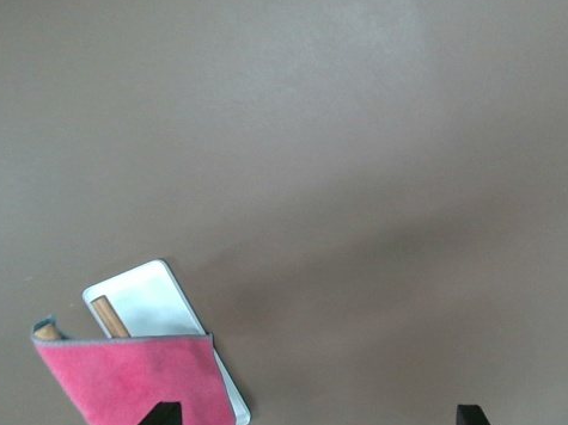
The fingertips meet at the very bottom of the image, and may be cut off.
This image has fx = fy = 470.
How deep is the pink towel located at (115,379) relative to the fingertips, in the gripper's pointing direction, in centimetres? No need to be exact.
26 cm
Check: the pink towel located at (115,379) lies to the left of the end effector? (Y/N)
Y
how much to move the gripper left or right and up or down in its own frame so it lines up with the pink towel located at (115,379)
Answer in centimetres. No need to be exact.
21 cm to the left and 9 cm down
